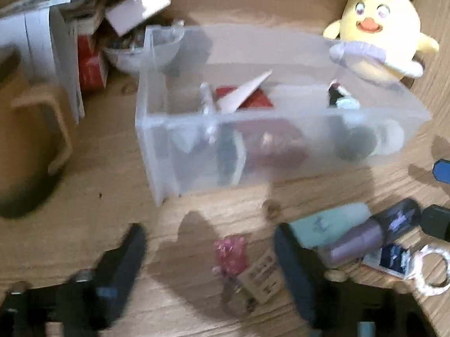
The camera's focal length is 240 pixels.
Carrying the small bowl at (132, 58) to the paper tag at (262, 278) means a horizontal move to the right in the frame.
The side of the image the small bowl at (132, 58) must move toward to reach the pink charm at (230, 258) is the right.
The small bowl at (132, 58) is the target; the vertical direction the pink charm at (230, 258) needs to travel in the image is up.
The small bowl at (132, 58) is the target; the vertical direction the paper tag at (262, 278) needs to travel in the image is up.
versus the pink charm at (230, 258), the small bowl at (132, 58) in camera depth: farther
